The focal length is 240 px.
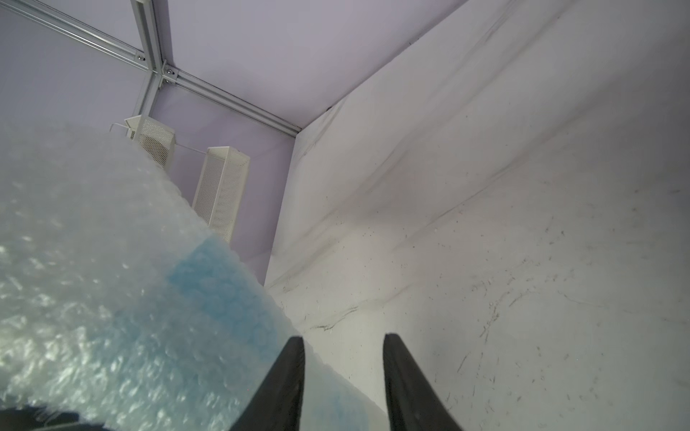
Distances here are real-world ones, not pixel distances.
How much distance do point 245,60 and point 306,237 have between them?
403 millimetres

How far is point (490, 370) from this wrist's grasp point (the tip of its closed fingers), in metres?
0.17

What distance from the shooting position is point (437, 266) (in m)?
0.26

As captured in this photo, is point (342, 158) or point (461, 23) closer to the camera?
point (461, 23)

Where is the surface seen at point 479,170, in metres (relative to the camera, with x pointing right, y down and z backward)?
(0.139, -0.038, -0.242)

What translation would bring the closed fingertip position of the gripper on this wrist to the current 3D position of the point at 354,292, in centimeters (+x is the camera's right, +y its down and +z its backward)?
(2.0, 6.3, -26.6)

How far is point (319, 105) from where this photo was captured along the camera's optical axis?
2.204 feet

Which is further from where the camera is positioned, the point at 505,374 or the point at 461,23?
the point at 461,23

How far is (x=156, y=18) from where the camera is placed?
0.48 m

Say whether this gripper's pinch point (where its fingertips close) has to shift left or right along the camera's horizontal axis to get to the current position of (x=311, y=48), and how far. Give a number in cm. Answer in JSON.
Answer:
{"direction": "left", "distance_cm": 6.0}

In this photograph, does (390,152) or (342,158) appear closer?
(390,152)

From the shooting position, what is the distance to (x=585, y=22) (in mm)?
196

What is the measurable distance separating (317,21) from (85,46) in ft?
1.89

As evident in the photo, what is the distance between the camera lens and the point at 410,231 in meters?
0.30

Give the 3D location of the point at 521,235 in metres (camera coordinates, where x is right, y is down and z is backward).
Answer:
(0.149, 0.019, -0.199)

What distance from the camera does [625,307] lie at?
145 mm

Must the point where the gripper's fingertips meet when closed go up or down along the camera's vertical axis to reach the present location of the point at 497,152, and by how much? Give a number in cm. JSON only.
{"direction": "up", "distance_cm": 10.3}

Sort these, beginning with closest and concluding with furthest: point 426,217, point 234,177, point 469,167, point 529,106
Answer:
point 529,106 → point 469,167 → point 426,217 → point 234,177

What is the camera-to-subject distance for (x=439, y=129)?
0.30m

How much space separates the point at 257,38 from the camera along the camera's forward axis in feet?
1.59

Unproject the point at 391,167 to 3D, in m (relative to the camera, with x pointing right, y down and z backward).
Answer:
(0.075, -0.060, -0.358)

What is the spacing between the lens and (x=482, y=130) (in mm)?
250

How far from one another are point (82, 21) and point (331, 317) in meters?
0.80

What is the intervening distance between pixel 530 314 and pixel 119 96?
2.833ft

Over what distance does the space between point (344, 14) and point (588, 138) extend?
0.38m

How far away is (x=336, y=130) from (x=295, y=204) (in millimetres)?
220

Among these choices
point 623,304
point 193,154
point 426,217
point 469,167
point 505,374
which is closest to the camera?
point 623,304
